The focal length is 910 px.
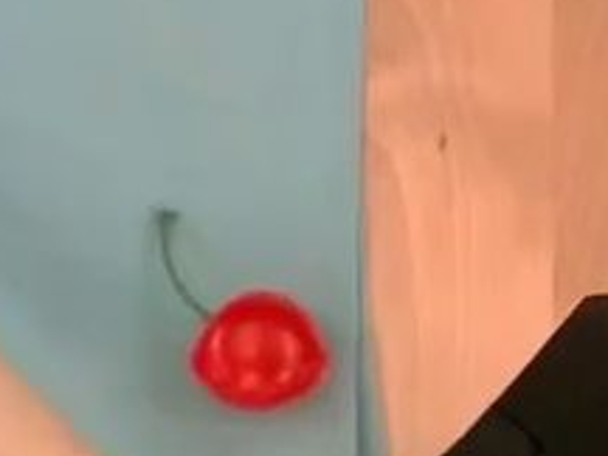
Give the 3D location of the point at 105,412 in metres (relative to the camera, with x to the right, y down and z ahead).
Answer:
(-0.036, 0.035, 0.189)

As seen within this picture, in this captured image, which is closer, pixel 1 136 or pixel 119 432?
pixel 119 432

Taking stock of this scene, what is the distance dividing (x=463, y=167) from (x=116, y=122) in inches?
3.01

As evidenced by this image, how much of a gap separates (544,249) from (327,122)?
57 millimetres

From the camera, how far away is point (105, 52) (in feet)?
0.718

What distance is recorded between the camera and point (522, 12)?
0.731ft

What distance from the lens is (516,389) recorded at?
7.8 centimetres

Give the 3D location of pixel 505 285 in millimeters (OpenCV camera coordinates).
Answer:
(45, 13, 200)

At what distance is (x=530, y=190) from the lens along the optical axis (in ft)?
0.680

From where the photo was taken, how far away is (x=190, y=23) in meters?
0.221

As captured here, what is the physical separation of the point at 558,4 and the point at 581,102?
29mm

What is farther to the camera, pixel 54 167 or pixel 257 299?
pixel 54 167

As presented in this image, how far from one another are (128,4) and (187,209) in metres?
0.053

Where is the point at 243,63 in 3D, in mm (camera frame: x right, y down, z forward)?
(-13, -38, 217)

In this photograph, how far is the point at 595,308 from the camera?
0.312ft

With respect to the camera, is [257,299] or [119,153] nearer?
[257,299]

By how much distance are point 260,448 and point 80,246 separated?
0.056 metres

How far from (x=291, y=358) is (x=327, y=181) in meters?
0.044

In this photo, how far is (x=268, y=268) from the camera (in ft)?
0.654

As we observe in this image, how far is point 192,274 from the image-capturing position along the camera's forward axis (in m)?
0.200

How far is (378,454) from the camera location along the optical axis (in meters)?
0.186
